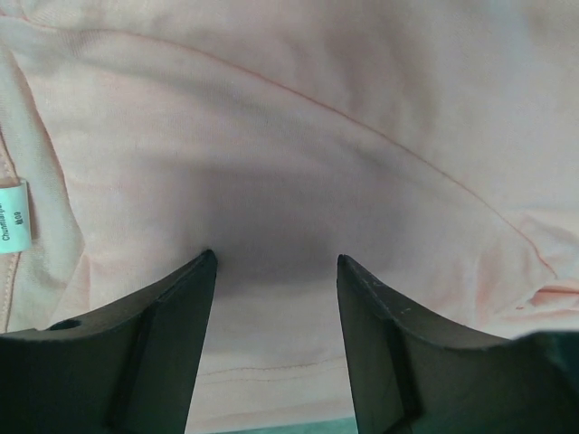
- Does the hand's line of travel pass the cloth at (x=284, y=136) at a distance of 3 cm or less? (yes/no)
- no
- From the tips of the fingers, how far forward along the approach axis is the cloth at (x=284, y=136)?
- 2.6 cm ahead.
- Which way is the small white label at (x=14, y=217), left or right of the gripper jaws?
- Easy: left.
